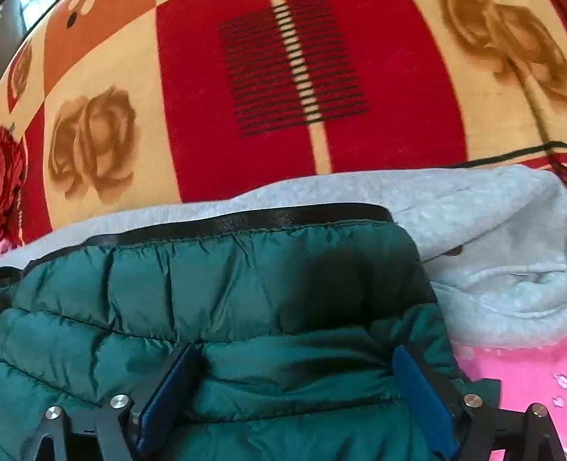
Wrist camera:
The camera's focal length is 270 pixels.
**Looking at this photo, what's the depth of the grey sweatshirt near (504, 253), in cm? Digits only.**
15.3

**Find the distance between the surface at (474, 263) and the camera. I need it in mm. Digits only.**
153

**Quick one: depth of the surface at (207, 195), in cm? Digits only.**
25.1

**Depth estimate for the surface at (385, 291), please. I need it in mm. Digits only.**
104

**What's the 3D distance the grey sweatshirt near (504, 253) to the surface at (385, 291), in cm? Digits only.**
13.7

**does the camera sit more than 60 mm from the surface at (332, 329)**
yes

